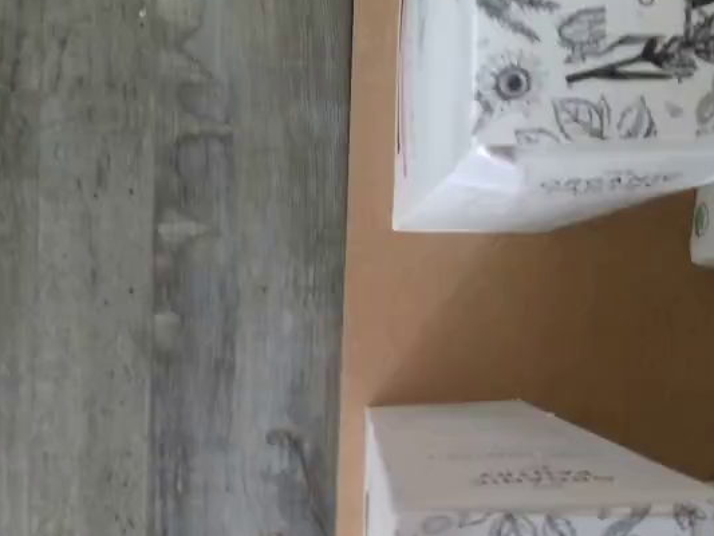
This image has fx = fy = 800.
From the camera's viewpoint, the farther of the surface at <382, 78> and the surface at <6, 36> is the surface at <6, 36>.
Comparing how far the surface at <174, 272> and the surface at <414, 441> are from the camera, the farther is the surface at <174, 272>.
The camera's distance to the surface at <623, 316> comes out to 33 cm.
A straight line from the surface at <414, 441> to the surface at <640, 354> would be 15 cm long.
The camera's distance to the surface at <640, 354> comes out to 33 cm.
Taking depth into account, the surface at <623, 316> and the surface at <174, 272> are 21 cm apart.
